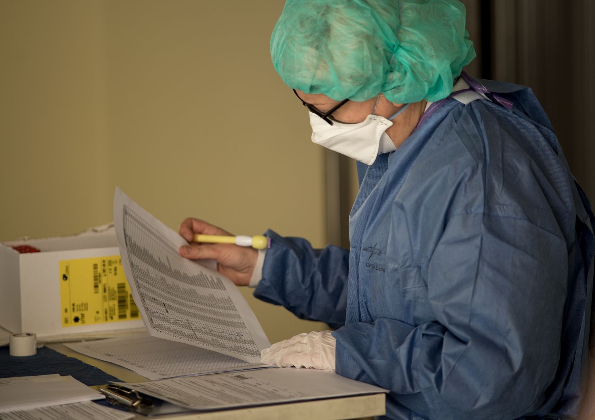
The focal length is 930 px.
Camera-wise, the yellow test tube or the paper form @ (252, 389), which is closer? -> paper form
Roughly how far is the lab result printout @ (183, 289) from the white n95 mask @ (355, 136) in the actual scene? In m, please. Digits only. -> 0.31
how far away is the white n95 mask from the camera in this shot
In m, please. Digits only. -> 1.17
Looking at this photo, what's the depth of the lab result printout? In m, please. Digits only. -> 1.25
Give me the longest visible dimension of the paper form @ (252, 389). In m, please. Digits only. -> 0.28
